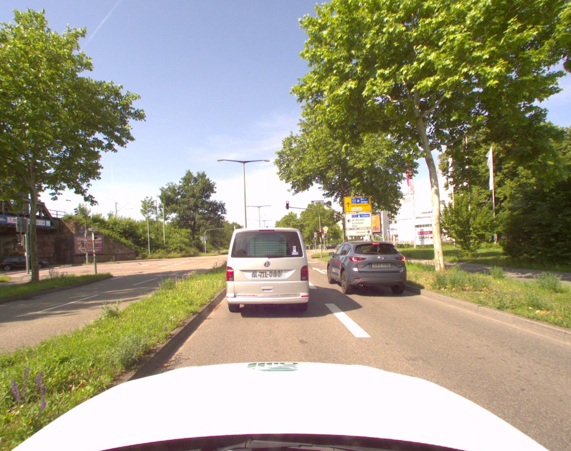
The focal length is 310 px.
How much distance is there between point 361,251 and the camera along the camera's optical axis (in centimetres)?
916

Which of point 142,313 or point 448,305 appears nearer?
point 142,313

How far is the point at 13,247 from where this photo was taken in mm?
38972

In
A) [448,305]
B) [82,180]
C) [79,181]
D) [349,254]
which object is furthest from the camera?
[79,181]

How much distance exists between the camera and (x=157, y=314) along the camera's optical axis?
585 cm

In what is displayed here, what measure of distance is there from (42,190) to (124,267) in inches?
581

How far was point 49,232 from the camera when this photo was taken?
42774mm

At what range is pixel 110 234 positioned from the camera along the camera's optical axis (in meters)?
46.7

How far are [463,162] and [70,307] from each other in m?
16.4

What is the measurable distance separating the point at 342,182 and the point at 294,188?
4.07m

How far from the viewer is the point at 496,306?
667cm

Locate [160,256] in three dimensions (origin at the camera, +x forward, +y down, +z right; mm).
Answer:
(51198, 5188, -21172)

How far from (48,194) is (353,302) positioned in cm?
1940

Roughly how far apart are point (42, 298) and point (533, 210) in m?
22.4

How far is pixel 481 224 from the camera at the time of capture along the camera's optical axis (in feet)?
76.3

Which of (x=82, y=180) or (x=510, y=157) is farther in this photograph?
(x=82, y=180)

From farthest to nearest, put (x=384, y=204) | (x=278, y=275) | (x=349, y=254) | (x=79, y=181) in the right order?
(x=384, y=204) > (x=79, y=181) > (x=349, y=254) > (x=278, y=275)

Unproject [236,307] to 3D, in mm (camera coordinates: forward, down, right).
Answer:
(6952, 1853, -1138)

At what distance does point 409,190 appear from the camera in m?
40.4

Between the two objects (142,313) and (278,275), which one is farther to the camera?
(278,275)

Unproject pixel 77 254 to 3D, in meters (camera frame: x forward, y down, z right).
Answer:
(43.12, 4.13, -30.14)

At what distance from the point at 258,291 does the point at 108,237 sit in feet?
157

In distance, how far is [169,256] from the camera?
2068 inches
